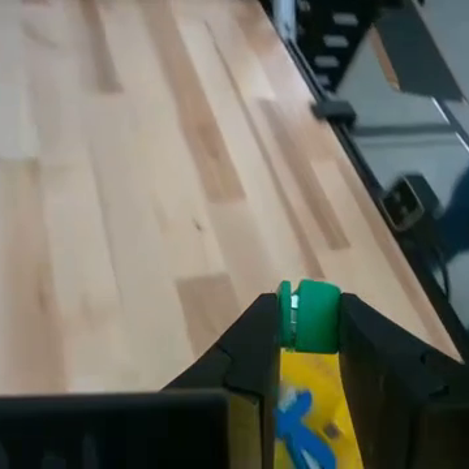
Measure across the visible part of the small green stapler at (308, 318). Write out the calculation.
Physical span ≈ 1.7 cm
Endpoints: (307, 351), (310, 279)
Apparent span = sqrt((310 - 307)^2 + (351 - 279)^2) = 72 px
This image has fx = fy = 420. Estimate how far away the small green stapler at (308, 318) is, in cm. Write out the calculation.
Depth = focal length * physical span / apparent span = 420 * 1.7 / 72 = 9.9 cm
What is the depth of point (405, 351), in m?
0.073
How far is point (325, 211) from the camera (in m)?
0.436
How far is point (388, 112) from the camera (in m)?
2.071
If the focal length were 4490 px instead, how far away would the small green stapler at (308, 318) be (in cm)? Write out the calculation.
Depth = focal length * physical span / apparent span = 4490 * 1.7 / 72 = 106.0 cm
